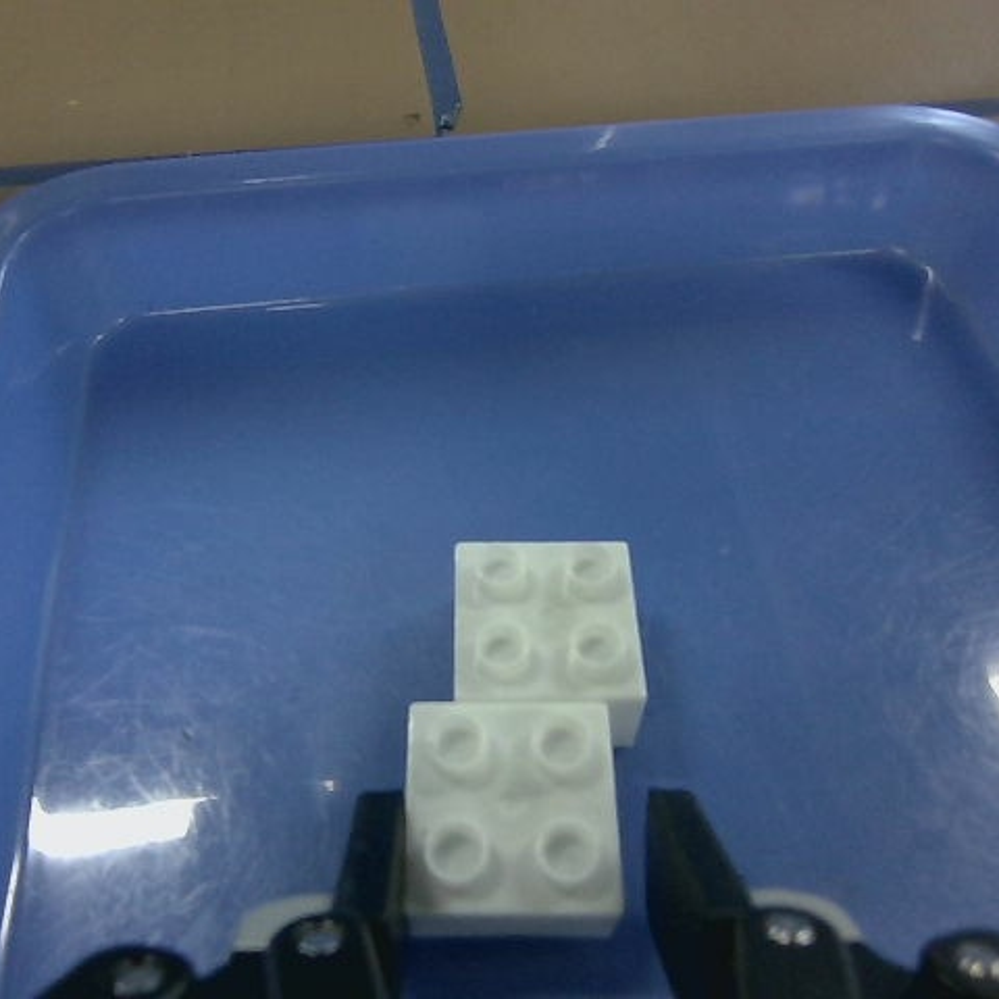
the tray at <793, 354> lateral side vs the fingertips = right
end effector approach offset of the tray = 3.3 inches
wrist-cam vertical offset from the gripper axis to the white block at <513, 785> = up by 0.6 inches
